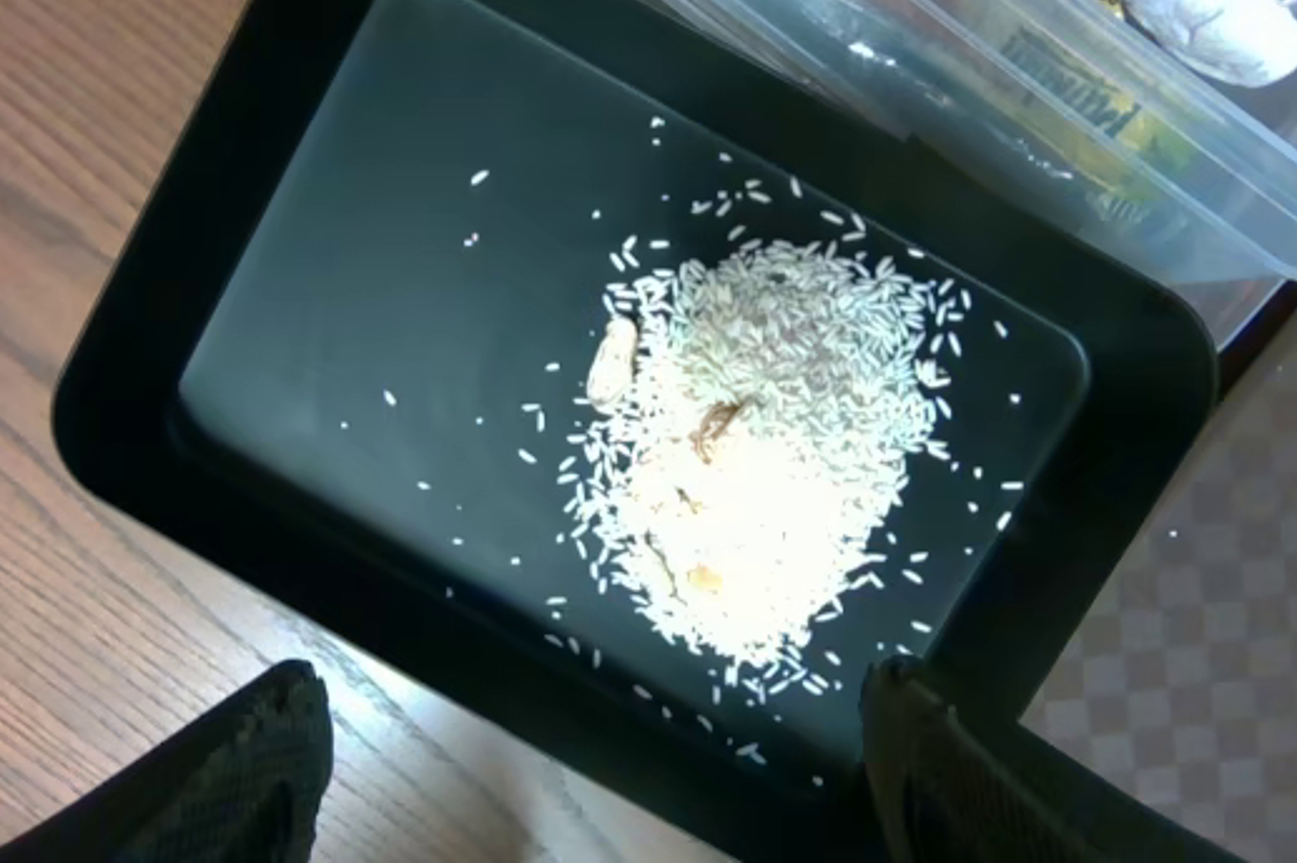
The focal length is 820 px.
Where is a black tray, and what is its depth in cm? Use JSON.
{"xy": [513, 68], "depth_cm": 24.8}
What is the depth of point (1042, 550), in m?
0.24
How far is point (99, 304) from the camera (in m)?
0.22
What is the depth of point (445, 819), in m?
0.27
